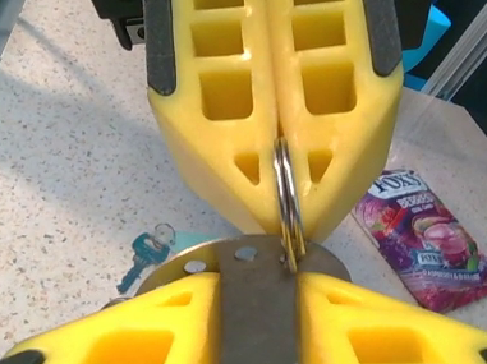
Query: How far should you strafe to line up with the small teal-headed key located at column 148, row 250? A rough figure will do. Reply in plain English.
Result: 74 millimetres to the left, approximately.
Query: How far should you strafe to line up with the purple snack packet located at column 431, row 239? A rough figure will do. Reply in plain English.
Result: 162 millimetres to the right, approximately.
Query: Does the hand's line of travel pass the flat silvery tag located at column 258, row 313 at a distance of 20 millimetres or less? Yes or no?
Result: yes
Query: Distance the end effector must still advance to draw level with the purple snack packet located at column 431, row 239? A rough figure will do. Reply in plain English.
Result: 291 millimetres more.
Query: How much reach is still needed along the approach axis to get level with the small teal-headed key located at column 148, row 250? A rough figure will do. Reply in plain English.
Result: About 202 millimetres.
